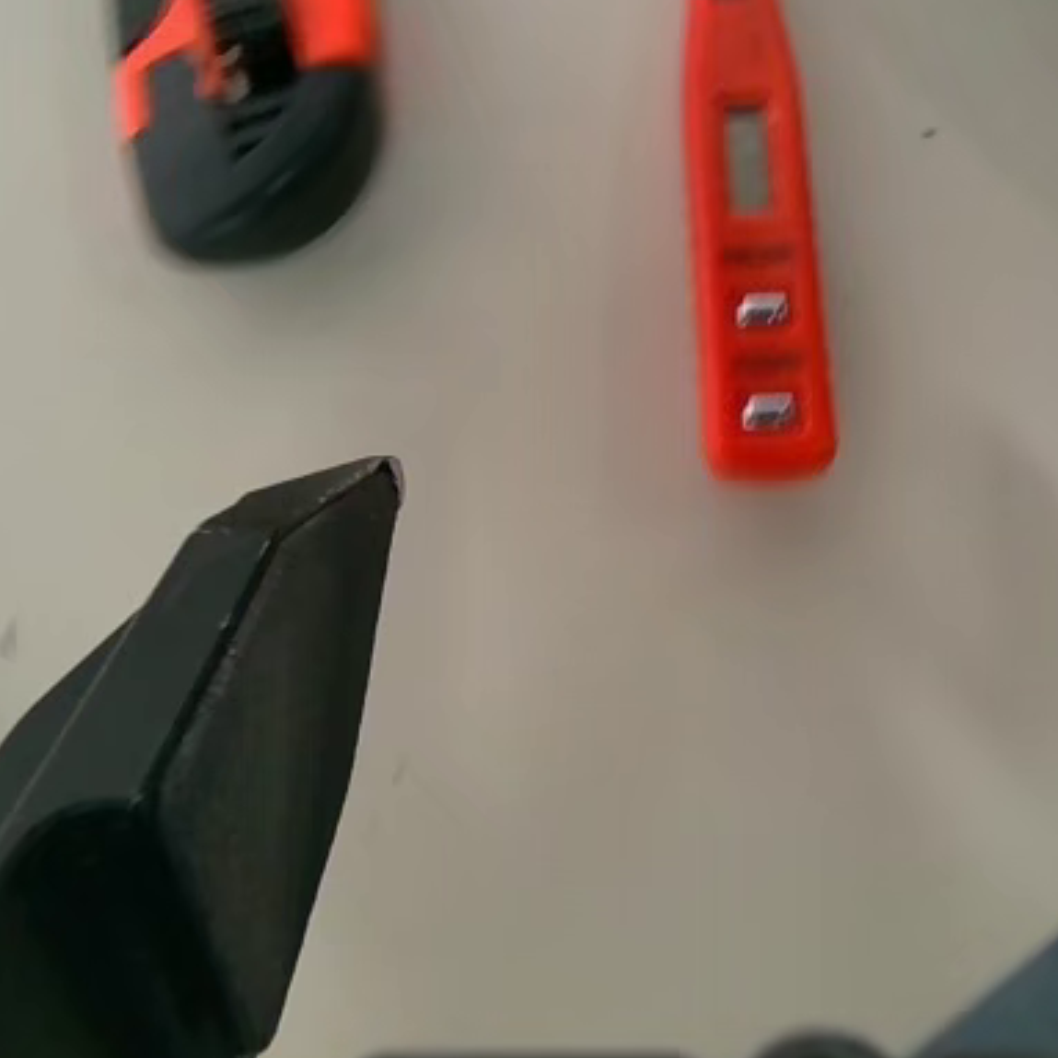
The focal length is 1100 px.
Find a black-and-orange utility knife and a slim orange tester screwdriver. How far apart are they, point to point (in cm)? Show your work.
Black-and-orange utility knife: at (247, 6), depth ≈ 15.6 cm
Slim orange tester screwdriver: at (755, 269), depth ≈ 14.6 cm
Offset across the image ≈ 8.2 cm
Depth offset = 15.6 - 14.6 = 1.0 cm
Straight-line distance = √(offset across the image² + depth offset²) = √(8.2² + 1.0²) = 8.3 cm
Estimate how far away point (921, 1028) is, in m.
0.134
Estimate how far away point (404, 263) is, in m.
0.159
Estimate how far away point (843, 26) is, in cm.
16.2
